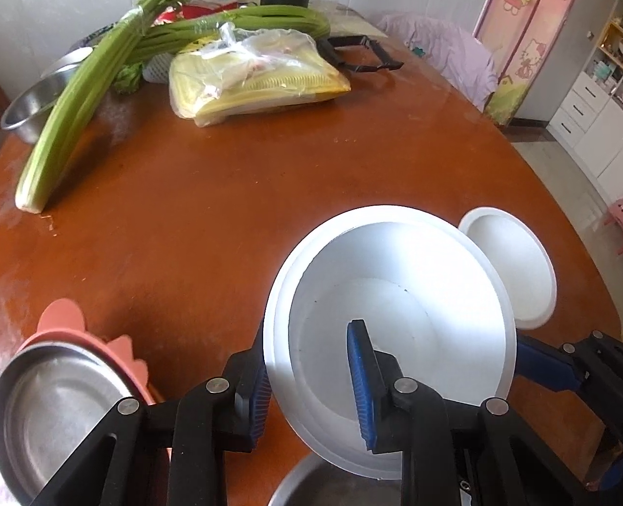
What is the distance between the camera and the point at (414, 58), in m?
about 0.514 meters

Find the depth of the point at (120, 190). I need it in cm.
about 25.5 centimeters

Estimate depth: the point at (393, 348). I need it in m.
about 0.138 meters

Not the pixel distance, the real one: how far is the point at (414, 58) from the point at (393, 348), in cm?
about 61.8 centimeters

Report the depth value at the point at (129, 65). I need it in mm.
about 333 millimeters

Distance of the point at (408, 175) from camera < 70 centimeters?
yes

